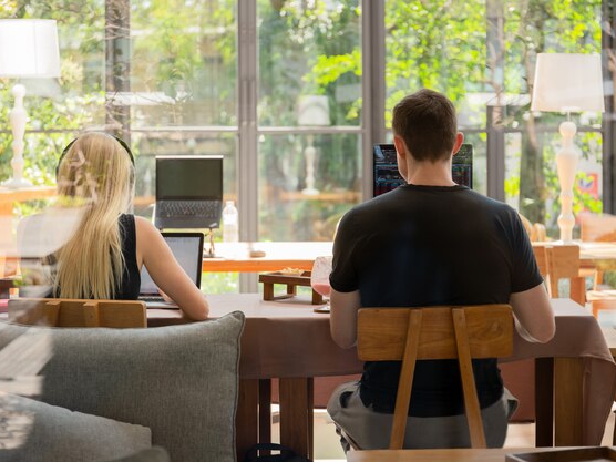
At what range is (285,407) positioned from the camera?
274 centimetres

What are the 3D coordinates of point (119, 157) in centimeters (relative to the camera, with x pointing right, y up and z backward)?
(-48, 19, -262)

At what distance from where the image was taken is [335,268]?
2266mm

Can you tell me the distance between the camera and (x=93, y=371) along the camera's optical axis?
198cm

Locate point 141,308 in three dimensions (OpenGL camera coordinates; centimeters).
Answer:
(-39, -18, -236)

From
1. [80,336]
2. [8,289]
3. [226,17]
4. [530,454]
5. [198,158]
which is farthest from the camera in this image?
[226,17]

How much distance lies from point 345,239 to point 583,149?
191 inches

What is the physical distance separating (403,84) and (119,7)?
195 centimetres

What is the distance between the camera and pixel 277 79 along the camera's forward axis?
22.6ft

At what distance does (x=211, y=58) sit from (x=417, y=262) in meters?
4.85

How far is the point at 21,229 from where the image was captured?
4.14 m

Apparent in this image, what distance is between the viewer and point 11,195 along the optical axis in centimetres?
586

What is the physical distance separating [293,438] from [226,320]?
0.80m

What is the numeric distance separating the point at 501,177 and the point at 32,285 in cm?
478

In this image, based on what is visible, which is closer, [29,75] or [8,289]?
[8,289]

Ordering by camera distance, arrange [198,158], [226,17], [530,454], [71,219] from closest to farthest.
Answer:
[530,454]
[71,219]
[198,158]
[226,17]

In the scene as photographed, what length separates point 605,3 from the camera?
6.64m

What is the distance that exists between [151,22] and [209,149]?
914mm

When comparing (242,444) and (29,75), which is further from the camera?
(29,75)

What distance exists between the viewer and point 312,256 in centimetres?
486

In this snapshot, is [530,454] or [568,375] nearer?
[530,454]

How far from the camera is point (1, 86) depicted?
253 inches

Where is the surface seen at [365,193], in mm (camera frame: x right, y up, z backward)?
(391, 258, -7007)
